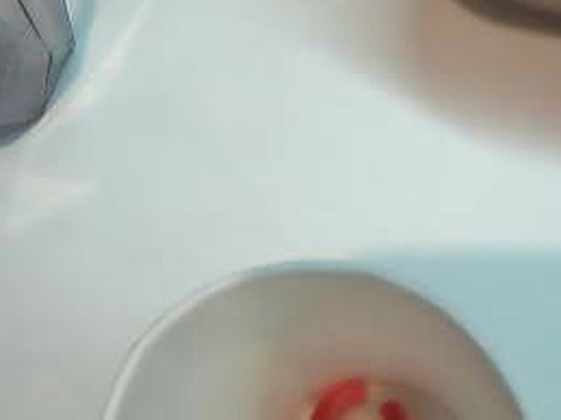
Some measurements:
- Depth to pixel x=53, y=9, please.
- 26.9 cm
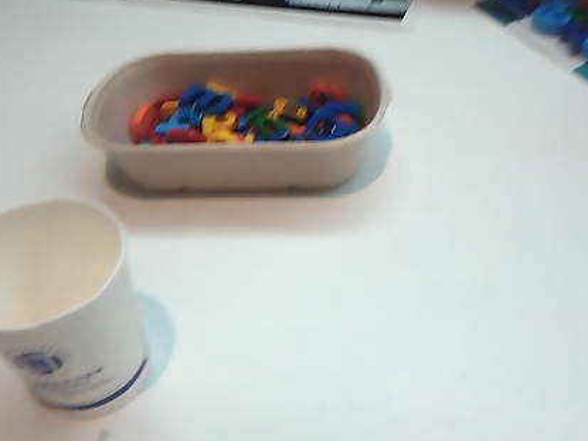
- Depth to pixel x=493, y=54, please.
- 50.4 cm
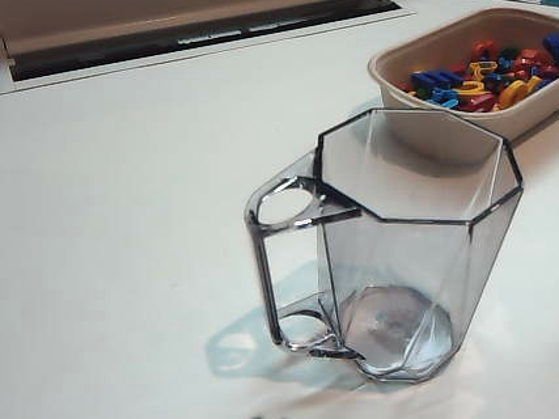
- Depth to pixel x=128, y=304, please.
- 31.2 cm
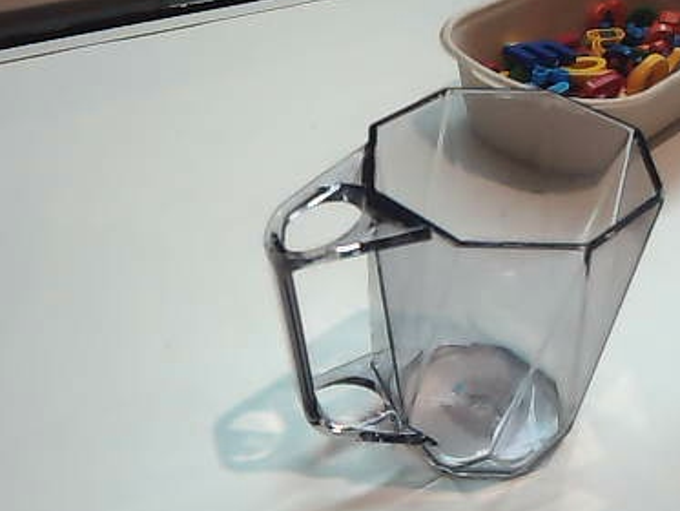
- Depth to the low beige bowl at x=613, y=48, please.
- 43.7 cm
